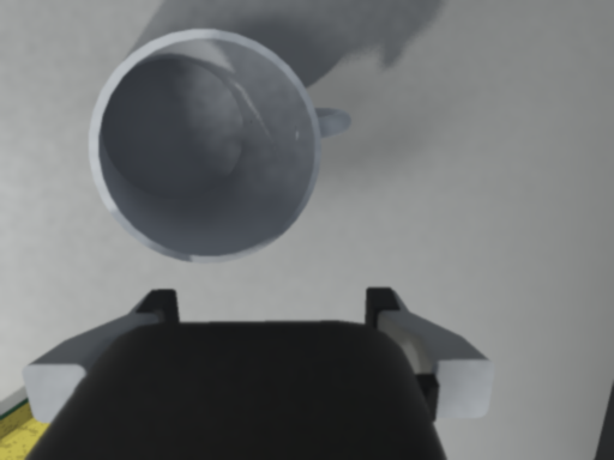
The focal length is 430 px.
- If you measured from the camera, would the point at (64, 279) or the point at (461, 271) be closer?
A) the point at (64, 279)
B) the point at (461, 271)
- A
- Determine the distance from the point at (461, 271) to the mug @ (206, 145).
A) 10.4 inches
B) 5.9 inches
C) 32.7 inches
D) 18.4 inches
- A
- camera distance: the mug @ (206, 145) less than the point at (583, 356)?
A) Yes
B) No
- A
- In this image, is the point at (148, 129) over 7 inches away from the camera?
A) Yes
B) No
- A
- Along the camera's viewing axis, how much farther is the point at (525, 326) than the point at (166, 43)?
A) 12.6 inches
B) 51.1 inches
C) 32.1 inches
D) 20.1 inches
- A
- Checking: how far is the point at (323, 301) from my camera right now?
A) 9.3 inches
B) 13.7 inches
- B
